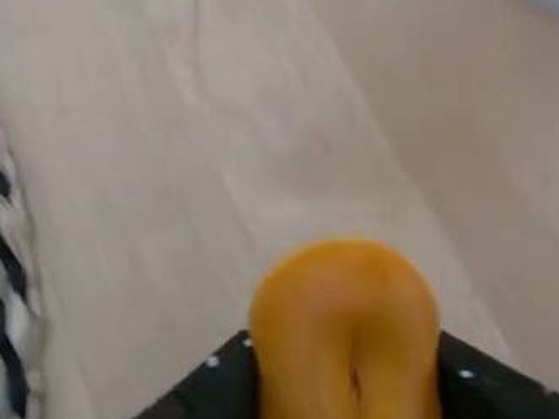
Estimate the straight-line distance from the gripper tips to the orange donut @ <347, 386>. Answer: Approx. 0.9 in
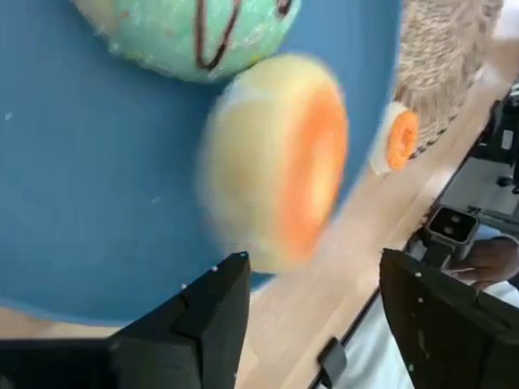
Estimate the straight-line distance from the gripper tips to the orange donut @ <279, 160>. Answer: Approx. 1.3 in
